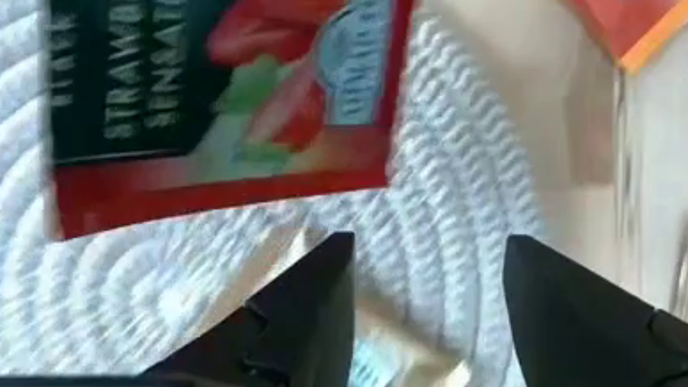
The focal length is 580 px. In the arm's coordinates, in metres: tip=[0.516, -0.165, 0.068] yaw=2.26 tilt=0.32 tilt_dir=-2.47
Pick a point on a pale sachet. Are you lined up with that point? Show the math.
Pale sachet: at (394, 371)
Where the gripper would land: (426, 232)
Error right in the picture ≈ -0.009 m
Error up in the picture ≈ -0.036 m
Picture right, in the arm's axes = (cos(yaw), sin(yaw)) = (cos(2.26), sin(2.26)) = (-0.636, 0.772)
Picture up, in the arm's axes = (-sin(yaw), cos(yaw)) = (-0.772, -0.636)
Move = error right × picture right + error up × picture up = -0.009 × (-0.636, 0.772) + (-0.036) × (-0.772, -0.636) = (0.034, 0.016) m
Goal = tip + move = (0.516, -0.165) + (0.034, 0.016) = (0.550, -0.149) m
Distance to move = √(0.034² + 0.016²) = 0.038 m
Lined up (within 0.02 m)? 0.038 ≥ 0.02, so no
